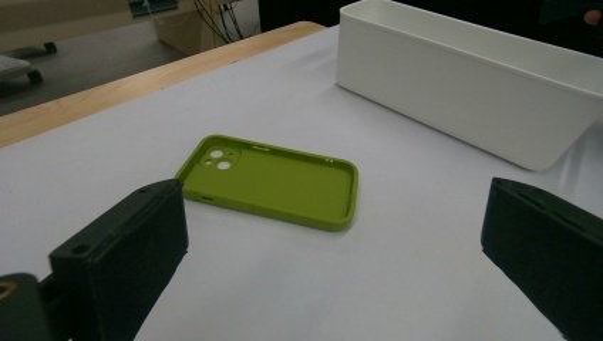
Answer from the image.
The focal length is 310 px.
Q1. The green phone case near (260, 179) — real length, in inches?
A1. Around 6.0 in, longest side.

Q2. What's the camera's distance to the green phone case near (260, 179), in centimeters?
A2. Close to 27.8 cm.

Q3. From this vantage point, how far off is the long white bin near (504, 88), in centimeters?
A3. Around 28.6 cm.

